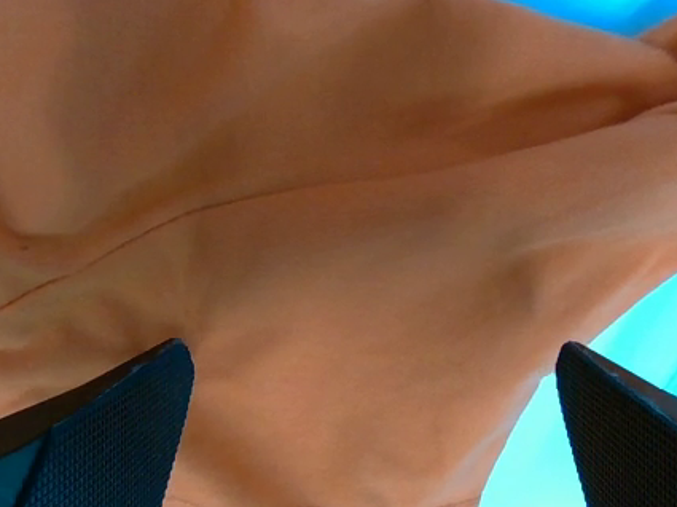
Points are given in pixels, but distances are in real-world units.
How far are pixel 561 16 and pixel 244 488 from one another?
0.469 feet

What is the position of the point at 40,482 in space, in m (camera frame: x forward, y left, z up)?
(0.085, 0.040, -0.031)

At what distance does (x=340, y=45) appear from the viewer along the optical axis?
126 millimetres

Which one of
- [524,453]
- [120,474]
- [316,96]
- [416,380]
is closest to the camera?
[120,474]

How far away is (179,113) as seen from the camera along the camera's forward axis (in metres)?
0.125

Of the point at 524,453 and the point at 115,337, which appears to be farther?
the point at 524,453

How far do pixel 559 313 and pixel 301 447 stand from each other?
0.251 ft

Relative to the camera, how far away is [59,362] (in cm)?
14.0

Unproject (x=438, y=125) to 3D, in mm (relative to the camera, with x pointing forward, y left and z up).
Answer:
(137, -22, 28)

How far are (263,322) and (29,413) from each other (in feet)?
0.183

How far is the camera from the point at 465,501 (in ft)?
0.657

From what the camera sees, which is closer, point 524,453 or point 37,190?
point 37,190

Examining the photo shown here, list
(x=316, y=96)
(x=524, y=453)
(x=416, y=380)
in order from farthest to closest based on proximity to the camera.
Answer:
(x=524, y=453)
(x=416, y=380)
(x=316, y=96)

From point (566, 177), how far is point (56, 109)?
10.4cm

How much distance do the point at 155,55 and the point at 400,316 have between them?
7.9 centimetres

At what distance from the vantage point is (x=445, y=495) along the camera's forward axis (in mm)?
190

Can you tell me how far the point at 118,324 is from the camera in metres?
0.140

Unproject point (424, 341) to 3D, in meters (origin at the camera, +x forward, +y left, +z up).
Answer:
(0.156, -0.022, -0.022)

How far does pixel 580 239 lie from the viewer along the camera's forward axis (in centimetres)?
14.4

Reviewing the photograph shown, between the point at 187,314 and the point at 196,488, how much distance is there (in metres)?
0.051

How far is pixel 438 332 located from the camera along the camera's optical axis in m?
0.155

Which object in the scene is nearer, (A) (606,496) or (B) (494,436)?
(A) (606,496)

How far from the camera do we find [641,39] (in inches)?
5.60
